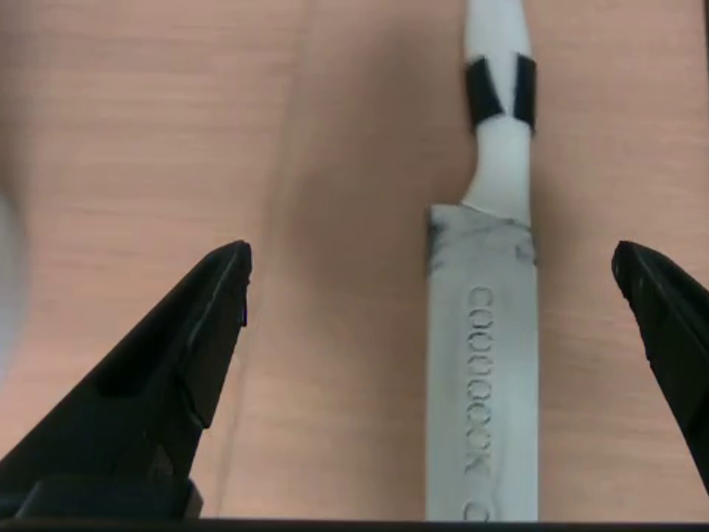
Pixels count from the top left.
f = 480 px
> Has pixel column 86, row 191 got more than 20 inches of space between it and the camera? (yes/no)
No.
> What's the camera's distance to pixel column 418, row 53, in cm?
25.7
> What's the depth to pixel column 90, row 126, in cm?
27.2
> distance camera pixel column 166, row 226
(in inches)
9.6
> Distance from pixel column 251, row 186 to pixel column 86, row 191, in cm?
8.6
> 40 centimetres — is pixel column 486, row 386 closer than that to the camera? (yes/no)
Yes.
